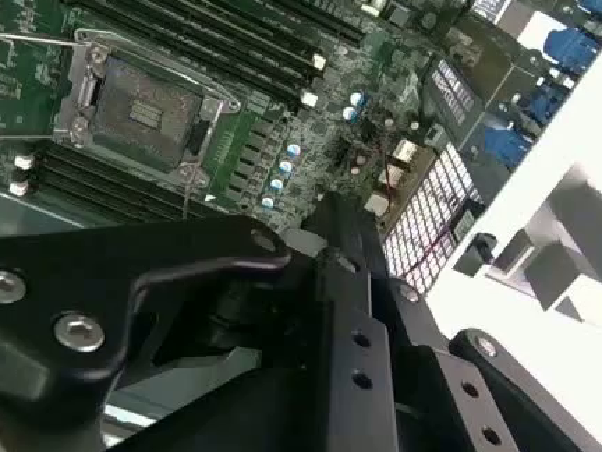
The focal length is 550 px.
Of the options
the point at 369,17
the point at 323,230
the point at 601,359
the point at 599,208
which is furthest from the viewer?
the point at 601,359

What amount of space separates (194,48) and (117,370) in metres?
0.288

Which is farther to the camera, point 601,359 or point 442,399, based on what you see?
point 601,359

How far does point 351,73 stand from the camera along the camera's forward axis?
1.091 feet

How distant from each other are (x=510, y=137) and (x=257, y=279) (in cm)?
14.8

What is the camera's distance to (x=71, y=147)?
361mm

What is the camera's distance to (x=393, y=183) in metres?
0.347

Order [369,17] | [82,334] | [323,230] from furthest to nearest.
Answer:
[369,17]
[323,230]
[82,334]

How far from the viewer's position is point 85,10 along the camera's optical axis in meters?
0.319

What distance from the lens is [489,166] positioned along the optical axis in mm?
239

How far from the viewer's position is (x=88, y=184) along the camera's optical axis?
0.373 metres

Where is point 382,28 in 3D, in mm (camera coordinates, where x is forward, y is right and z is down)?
(319, 47, -112)

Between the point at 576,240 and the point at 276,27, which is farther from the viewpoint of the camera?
the point at 576,240

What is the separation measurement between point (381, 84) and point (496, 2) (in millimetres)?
77

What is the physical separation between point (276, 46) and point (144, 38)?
77 millimetres

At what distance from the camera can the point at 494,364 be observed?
0.109 metres

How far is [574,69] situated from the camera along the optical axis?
7.84 inches

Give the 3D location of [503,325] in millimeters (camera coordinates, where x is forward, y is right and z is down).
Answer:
(439, 164, 80)

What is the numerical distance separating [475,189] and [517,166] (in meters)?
0.054

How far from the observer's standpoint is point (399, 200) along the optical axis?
1.125 feet

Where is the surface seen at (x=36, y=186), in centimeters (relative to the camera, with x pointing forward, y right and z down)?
(36.8, -17.6, -2.6)

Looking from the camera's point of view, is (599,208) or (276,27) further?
(599,208)

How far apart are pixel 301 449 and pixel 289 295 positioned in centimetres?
4.5
